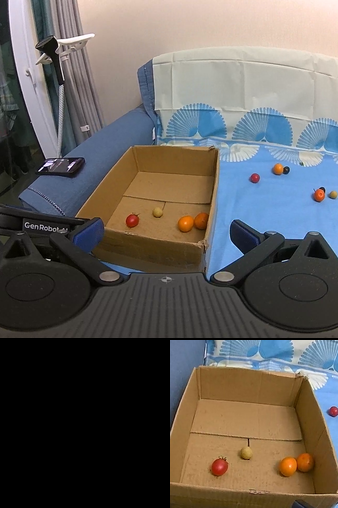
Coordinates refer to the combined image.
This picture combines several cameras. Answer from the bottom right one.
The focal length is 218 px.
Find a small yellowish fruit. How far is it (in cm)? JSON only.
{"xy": [246, 453], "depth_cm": 45.0}
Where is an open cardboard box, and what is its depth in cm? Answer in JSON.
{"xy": [251, 504], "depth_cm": 31.2}
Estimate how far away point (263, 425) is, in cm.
52.8
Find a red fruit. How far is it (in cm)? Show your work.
Position in the image: (219, 466)
Endpoints: (212, 474), (226, 459)
Size in the image = sqrt((226 - 212)**2 + (474 - 459)**2) = 21 px
Actual size ~ 4.0 cm
Distance = focal length * actual size / size in the image = 218 * 4.0 / 21 = 41.5 cm
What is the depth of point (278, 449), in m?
0.478
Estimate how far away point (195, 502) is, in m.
0.321
